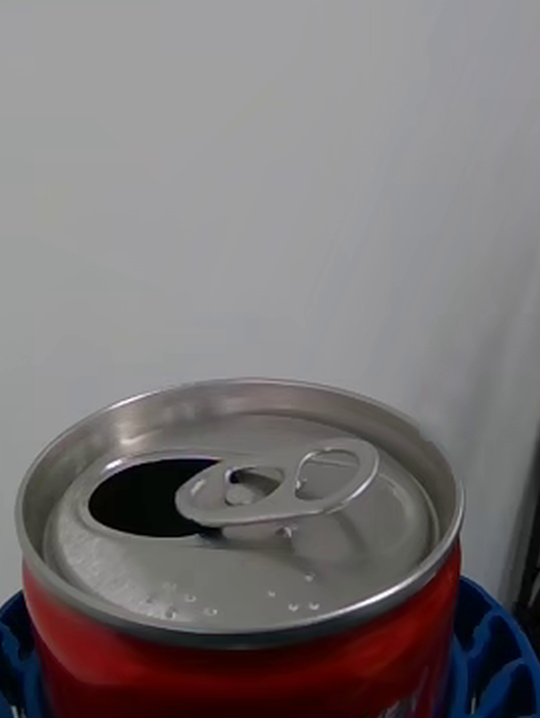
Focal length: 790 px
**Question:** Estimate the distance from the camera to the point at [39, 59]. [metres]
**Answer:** 0.415 meters

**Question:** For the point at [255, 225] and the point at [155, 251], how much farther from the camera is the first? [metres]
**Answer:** 0.098 meters

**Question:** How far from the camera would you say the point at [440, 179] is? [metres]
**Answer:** 0.950 meters

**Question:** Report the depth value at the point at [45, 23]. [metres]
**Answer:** 0.412 meters

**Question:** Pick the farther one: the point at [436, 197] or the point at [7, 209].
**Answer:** The point at [436, 197]

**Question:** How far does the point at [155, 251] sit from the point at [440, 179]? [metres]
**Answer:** 0.523 meters

